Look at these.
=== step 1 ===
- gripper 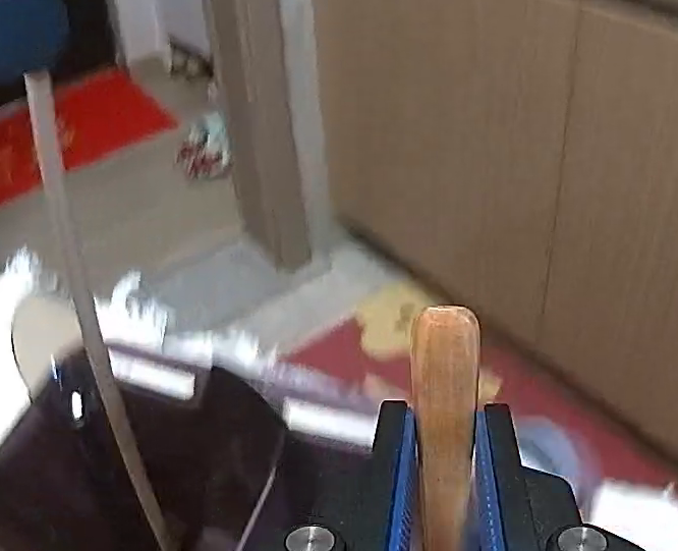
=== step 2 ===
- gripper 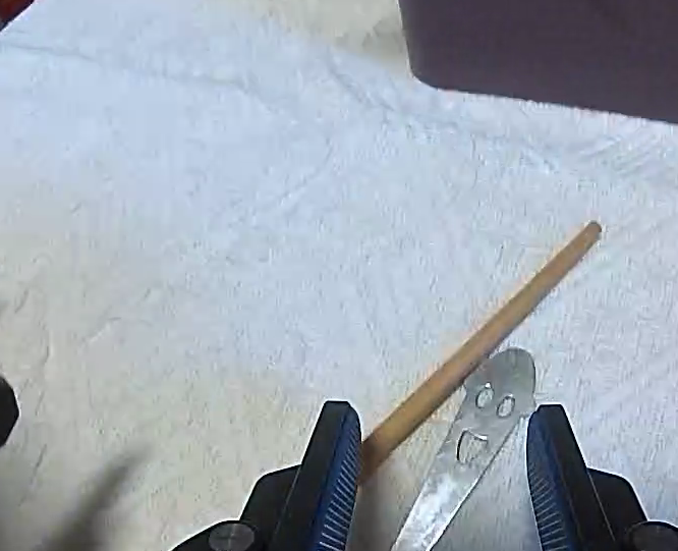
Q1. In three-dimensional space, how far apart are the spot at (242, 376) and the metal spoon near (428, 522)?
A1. 6.1 cm

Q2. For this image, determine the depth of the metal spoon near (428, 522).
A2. 13.4 cm

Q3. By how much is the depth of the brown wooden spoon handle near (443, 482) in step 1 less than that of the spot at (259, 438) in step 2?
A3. 3.3 cm

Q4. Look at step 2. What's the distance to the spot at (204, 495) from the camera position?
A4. 14.9 cm

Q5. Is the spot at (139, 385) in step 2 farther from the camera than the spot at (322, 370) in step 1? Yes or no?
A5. no

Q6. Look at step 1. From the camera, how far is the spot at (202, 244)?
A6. 132.8 cm

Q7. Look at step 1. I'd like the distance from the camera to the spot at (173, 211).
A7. 143.7 cm

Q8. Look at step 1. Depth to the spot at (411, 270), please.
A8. 108.8 cm

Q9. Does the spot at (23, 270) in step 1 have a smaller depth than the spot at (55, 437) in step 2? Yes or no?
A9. no

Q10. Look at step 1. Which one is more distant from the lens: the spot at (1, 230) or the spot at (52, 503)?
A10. the spot at (1, 230)

